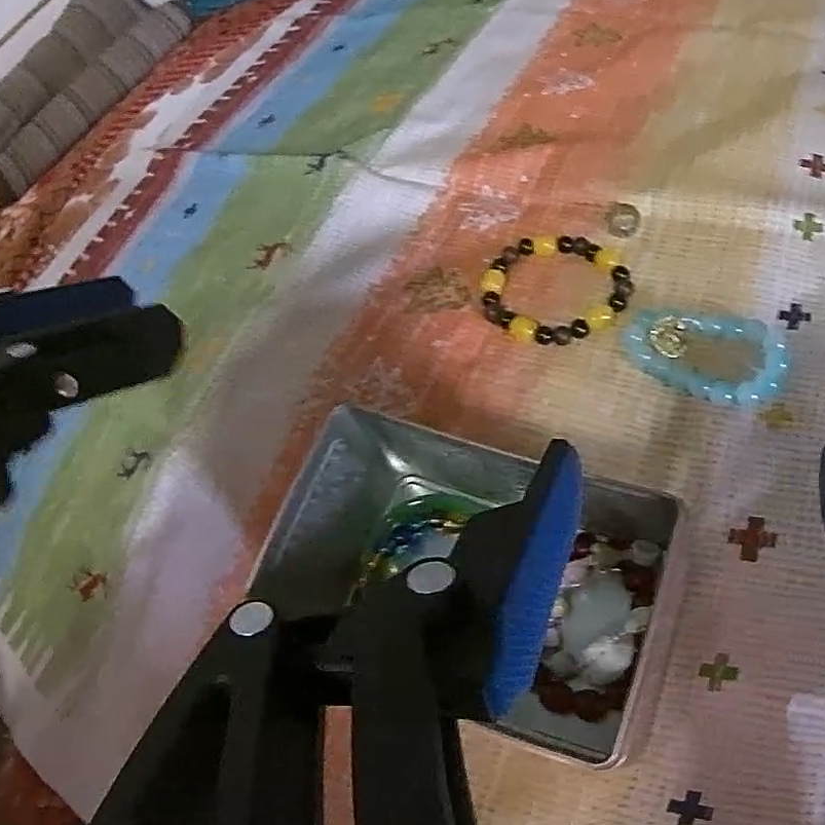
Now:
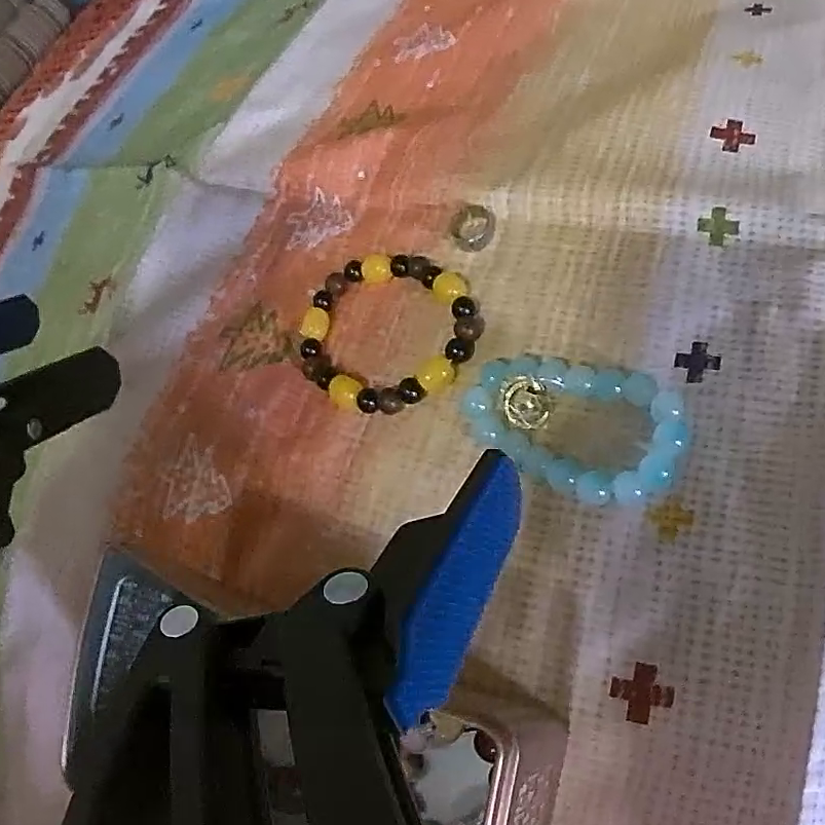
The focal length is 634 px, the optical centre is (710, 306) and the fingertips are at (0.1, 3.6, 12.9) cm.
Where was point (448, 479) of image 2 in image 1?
[607, 390]
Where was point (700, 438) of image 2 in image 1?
[797, 365]
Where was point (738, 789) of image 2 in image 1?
out of view
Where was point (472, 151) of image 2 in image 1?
[618, 166]
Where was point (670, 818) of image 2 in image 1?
[773, 630]
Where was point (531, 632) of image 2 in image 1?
[670, 495]
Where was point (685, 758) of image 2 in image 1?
[784, 586]
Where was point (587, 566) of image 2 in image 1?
[715, 448]
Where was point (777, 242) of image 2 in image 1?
out of view
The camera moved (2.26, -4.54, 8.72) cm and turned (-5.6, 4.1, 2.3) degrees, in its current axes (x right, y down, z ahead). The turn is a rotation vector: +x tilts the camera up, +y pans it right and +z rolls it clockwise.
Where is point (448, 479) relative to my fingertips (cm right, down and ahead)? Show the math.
In image 1: (607, 390)
Lens distortion: too large to triangulate
Estimated depth ≈ 19.3 cm
Right of the camera ≈ -8.7 cm
Down from the camera ≈ 5.8 cm
Offset = (right, down, depth) - fingertips = (-8.7, 5.8, 19.3) - (0.1, 3.6, 12.9) = (-8.8, 2.2, 6.4) cm
Between the fingers? no
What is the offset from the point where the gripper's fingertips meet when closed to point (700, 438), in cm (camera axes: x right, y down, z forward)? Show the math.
In image 1: (797, 365)
Lens distortion: small
With the camera's turn undone = (797, 365) rotated by (5.6, -4.1, -2.3) degrees = (752, 300)
Disparity in y = 300 - 438 = -138 px
Pixels from centre = 300 - 306 = -6 px
Depth = (focal length * move down - pixels from centre * move ahead) / disparity = (634 * (-4.54) - (-6) * 8.72) / (-138) = (-2878.36 - (-52.32)) / (-138) = -2826.04 / (-138) = 20.5 cm
Right of the camera = (x - centre x) * depth / focal length = (700 - 710) * 20.5 / 634 = -0.3 cm
Down from the camera = (y - centre y) * depth / focal length = (438 - 306) * 20.5 / 634 = 4.3 cm
Offset = (right, down, depth) - fingertips = (-0.3, 4.3, 20.5) - (0.1, 3.6, 12.9) = (-0.4, 0.7, 7.6) cm
Between the fingers? no
